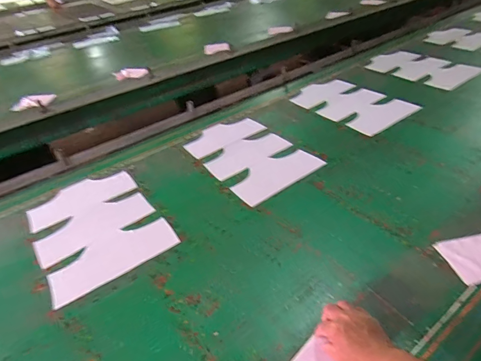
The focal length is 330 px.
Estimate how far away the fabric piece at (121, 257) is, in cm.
82.8
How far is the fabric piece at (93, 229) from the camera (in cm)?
92.5
